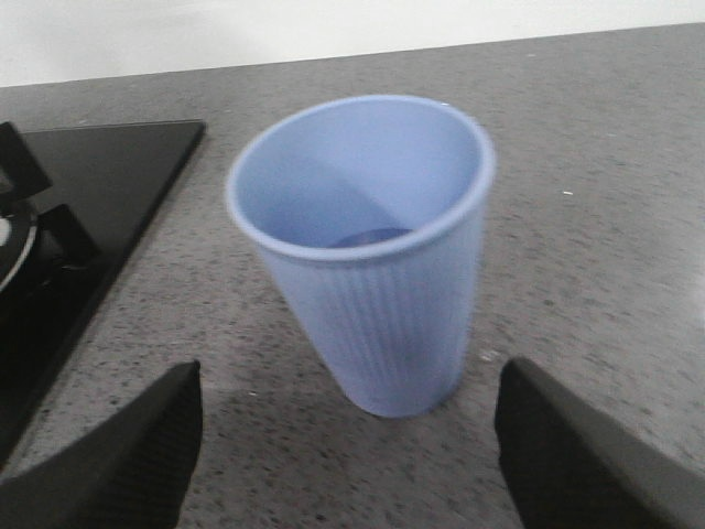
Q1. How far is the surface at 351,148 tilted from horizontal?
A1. Approx. 81 degrees.

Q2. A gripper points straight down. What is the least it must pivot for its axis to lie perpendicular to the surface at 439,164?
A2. Approx. 82 degrees.

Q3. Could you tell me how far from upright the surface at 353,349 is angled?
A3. Approx. 6 degrees.

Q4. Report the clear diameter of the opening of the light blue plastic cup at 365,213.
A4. Approx. 77 mm.

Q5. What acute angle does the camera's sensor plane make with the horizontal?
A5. Approx. 45 degrees.

